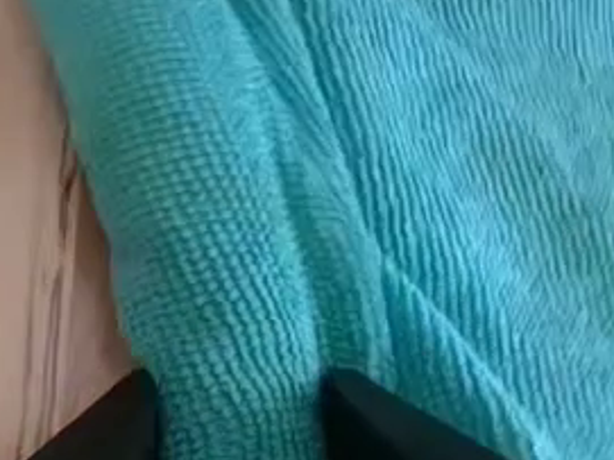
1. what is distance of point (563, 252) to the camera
Relative to the camera, point (563, 252) sits at a depth of 14.0 cm.
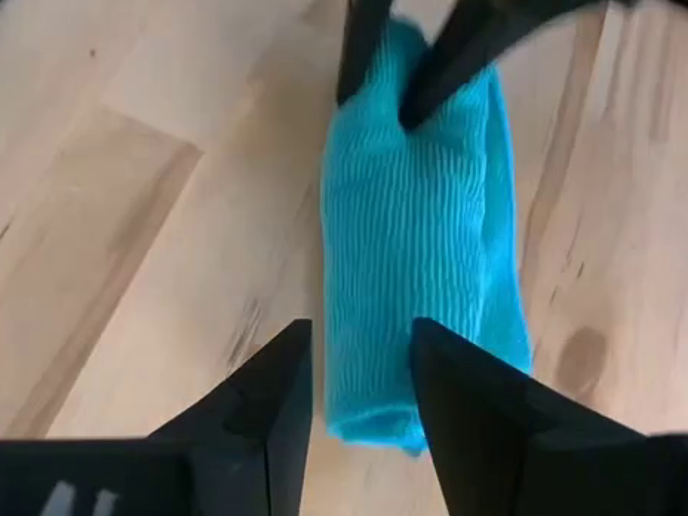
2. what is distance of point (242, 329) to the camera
Relative to the camera, point (242, 329) sits at a depth of 15.6 cm.
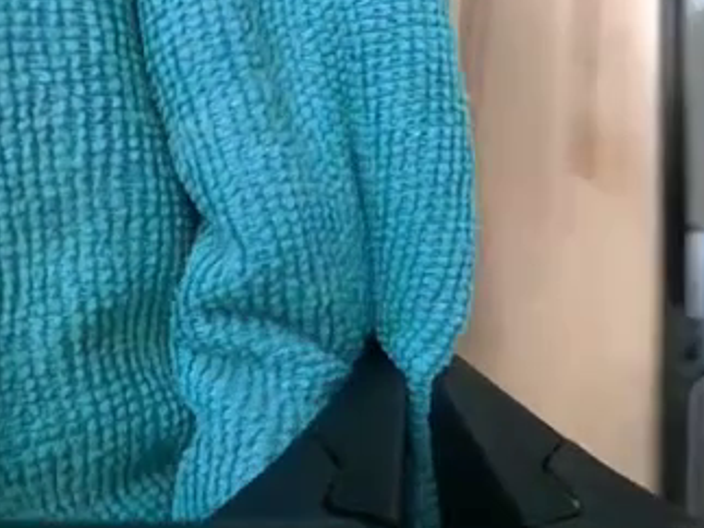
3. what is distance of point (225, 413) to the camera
Relative to the camera, point (225, 413) sits at a depth of 9.9 cm.
